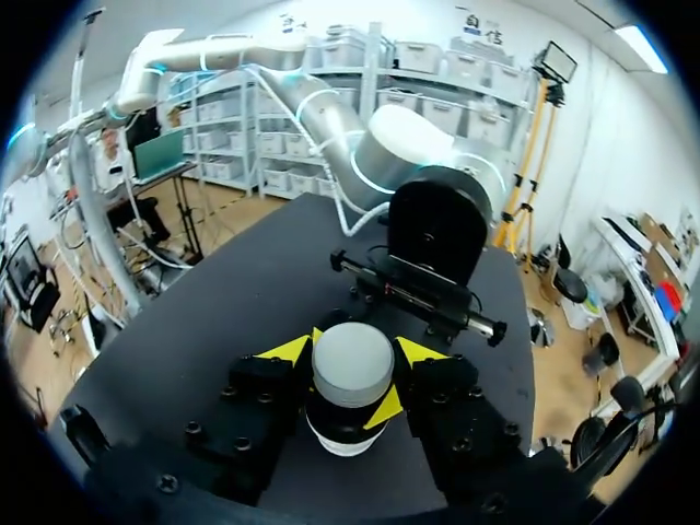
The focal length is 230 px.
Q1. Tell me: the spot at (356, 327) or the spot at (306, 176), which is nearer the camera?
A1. The spot at (356, 327)

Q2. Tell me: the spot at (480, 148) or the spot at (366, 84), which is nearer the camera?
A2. The spot at (480, 148)

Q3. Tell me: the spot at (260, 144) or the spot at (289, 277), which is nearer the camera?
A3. The spot at (289, 277)

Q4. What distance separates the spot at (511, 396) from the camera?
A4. 24.0 cm

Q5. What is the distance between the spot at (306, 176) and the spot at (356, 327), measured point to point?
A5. 205.4 cm

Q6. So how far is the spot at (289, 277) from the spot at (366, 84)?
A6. 160.9 cm

